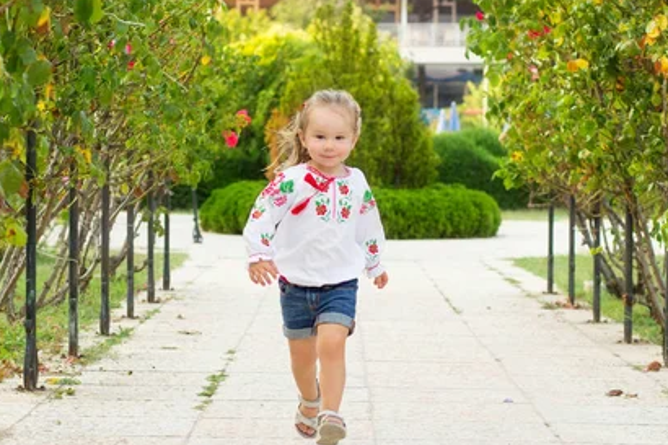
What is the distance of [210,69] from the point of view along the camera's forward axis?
11762mm

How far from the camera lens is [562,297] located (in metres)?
13.1

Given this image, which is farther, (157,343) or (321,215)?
(157,343)

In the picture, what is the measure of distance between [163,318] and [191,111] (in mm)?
1486

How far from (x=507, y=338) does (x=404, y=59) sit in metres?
40.4

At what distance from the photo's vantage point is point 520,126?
10.3 m

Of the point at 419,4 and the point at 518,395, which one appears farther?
the point at 419,4

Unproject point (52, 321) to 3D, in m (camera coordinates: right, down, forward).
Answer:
(-1.88, 0.67, 10.74)

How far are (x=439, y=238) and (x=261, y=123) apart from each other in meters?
7.18

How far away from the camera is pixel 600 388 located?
7501mm

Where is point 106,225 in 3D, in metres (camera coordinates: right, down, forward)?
(-1.38, 0.02, 9.72)

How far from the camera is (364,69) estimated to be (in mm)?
21925

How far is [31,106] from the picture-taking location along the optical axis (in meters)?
3.80

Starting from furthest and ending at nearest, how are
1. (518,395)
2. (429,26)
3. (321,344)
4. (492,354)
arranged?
(429,26)
(492,354)
(518,395)
(321,344)

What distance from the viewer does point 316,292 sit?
5974mm

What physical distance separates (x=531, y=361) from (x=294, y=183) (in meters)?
3.03

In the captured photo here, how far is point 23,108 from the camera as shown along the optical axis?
3782 millimetres

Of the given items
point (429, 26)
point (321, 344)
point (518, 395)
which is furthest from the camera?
point (429, 26)

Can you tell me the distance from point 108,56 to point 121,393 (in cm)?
155

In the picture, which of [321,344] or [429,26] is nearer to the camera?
[321,344]

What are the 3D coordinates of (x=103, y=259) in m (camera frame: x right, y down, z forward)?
(-1.37, 0.22, 9.52)

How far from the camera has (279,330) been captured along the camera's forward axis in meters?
10.2

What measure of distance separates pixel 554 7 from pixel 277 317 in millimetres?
3419
